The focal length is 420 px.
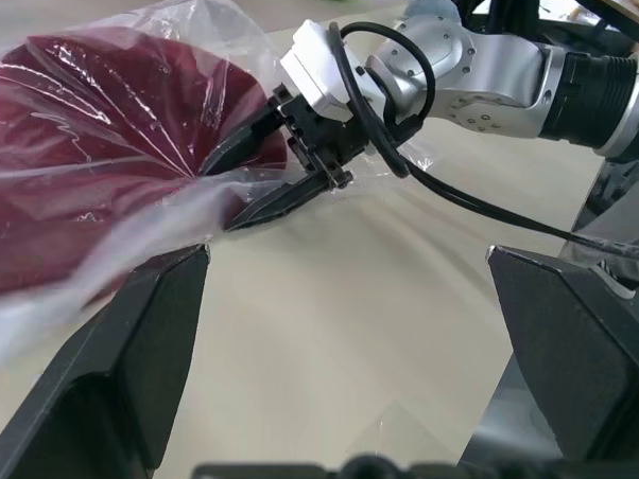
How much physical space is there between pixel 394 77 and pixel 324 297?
5.61 inches

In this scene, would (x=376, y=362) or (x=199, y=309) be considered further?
(x=376, y=362)

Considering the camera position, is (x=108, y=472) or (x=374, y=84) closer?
(x=108, y=472)

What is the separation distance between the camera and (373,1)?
57.5 centimetres

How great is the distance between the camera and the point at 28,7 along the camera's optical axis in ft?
1.09

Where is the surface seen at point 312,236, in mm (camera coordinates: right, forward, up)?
(-5, 279, 2)

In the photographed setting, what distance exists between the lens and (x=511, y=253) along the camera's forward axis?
0.319 feet

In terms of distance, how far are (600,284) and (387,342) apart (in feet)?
0.62

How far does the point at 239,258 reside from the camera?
0.25 m

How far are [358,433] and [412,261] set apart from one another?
12.9cm

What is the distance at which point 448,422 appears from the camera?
240 mm

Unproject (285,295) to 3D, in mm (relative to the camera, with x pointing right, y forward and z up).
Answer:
(-20, 248, -33)

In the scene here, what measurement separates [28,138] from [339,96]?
16.7 cm

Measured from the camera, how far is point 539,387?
8.0 centimetres

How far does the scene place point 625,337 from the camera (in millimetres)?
63

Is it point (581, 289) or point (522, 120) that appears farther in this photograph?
point (522, 120)

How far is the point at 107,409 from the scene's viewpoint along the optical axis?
0.201ft

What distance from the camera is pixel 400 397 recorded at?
239 millimetres

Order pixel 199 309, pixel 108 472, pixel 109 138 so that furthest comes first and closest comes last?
pixel 109 138
pixel 199 309
pixel 108 472

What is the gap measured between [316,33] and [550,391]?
21.7 centimetres

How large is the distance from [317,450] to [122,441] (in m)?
0.16

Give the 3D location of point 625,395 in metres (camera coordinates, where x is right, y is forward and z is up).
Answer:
(0.045, 0.061, -0.023)

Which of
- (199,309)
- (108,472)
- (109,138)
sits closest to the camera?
(108,472)
